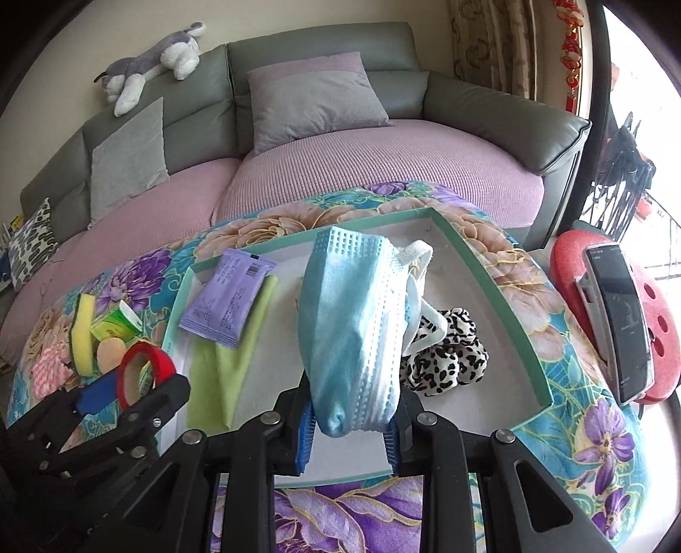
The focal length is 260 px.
<question>does pixel (490, 157) sit closer to the lens than pixel (287, 373) does
Yes or no?</question>
<answer>No.</answer>
<question>distance from pixel (490, 157) to pixel (219, 323) (meters)?</question>
<answer>0.651 m.</answer>
<question>Would you say pixel (219, 323) or pixel (343, 489) is farther from the camera?</question>
<answer>Pixel (219, 323).</answer>
<question>please estimate depth for pixel (316, 133)
Report lengths in meters.</question>
<answer>0.628 m.</answer>
<question>How far is pixel (343, 489) to pixel (316, 133) (meters)?</question>
<answer>0.775 m.</answer>
<question>How far is pixel (528, 437) away from pixel (287, 373) (meters)?</question>
<answer>0.192 m.</answer>
<question>Range to pixel (326, 275) (meters)?</question>
<answer>0.096 m.</answer>
